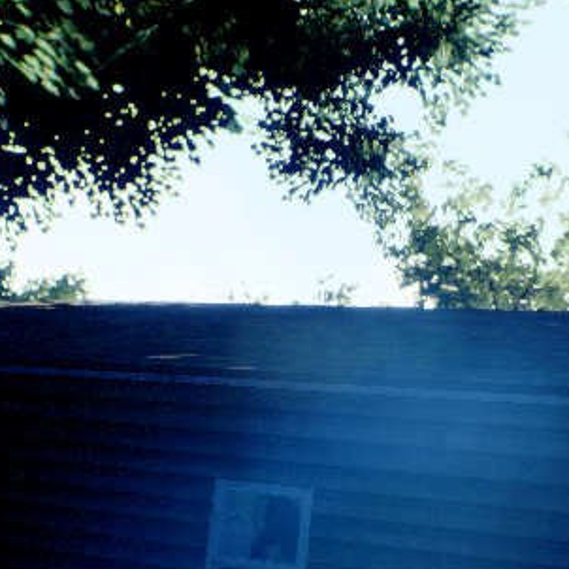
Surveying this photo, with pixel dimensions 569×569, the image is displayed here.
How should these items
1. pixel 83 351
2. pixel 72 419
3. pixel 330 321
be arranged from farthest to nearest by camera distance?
pixel 330 321 → pixel 72 419 → pixel 83 351

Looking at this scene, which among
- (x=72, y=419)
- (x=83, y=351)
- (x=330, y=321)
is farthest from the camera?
(x=330, y=321)

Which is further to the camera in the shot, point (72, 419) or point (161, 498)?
point (72, 419)

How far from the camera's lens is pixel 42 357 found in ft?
18.4

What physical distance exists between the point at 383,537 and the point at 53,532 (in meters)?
3.59

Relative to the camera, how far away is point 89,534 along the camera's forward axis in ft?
20.7

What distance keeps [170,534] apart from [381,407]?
98.8 inches

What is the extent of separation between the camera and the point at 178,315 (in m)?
9.94

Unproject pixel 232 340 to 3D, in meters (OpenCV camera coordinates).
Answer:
(-0.54, 0.63, 6.68)

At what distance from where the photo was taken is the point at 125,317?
9.65m

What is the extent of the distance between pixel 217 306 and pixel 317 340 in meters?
5.75

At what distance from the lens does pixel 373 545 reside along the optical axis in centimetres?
522

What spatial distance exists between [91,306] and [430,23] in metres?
22.7

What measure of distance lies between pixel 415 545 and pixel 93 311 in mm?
7419

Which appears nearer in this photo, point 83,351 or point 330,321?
point 83,351

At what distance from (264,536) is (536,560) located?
39.8 ft

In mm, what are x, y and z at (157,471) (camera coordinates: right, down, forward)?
(-1307, 1951, 6247)

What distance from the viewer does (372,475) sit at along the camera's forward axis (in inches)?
214

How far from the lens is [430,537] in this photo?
5.05 meters

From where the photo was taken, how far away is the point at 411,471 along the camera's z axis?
5301 mm

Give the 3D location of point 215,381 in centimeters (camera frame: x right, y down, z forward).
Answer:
(-55, 80, 494)

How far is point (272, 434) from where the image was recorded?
19.4ft
